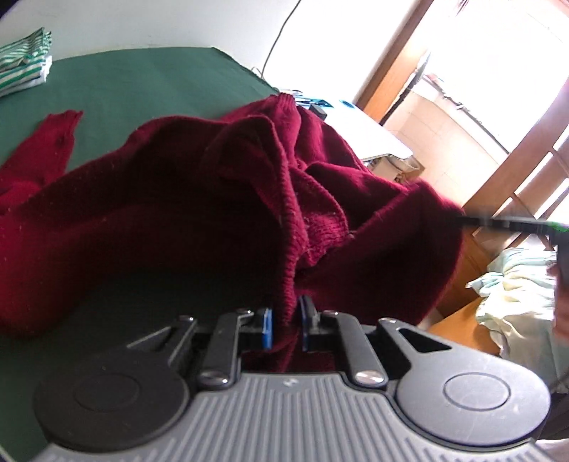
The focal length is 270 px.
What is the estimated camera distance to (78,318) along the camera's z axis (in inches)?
5.17

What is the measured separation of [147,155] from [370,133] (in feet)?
3.04

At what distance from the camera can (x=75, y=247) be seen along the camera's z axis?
0.14 m

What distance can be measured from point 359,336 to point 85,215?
0.21 meters

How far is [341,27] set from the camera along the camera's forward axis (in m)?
0.77

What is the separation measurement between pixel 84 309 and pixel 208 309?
9.4 centimetres

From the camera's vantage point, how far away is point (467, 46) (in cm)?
115.0

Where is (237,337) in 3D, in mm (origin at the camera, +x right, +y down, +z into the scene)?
(-18, 32, 80)

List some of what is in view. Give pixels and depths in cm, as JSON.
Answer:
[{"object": "green worktop", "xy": [149, 85], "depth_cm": 34.8}]

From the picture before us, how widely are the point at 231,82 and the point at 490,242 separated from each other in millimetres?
1491

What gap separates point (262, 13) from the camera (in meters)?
0.58

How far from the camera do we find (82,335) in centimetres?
12.6

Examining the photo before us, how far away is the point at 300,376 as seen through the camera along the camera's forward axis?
2.36 inches

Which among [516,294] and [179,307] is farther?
[516,294]

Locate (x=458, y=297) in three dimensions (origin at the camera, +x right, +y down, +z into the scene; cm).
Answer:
(98.5, 35.9, 133.2)

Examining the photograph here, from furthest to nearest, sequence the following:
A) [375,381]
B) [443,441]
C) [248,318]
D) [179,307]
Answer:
1. [179,307]
2. [248,318]
3. [375,381]
4. [443,441]

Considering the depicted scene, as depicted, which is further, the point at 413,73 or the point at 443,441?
the point at 413,73

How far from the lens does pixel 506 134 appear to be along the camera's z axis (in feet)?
4.41
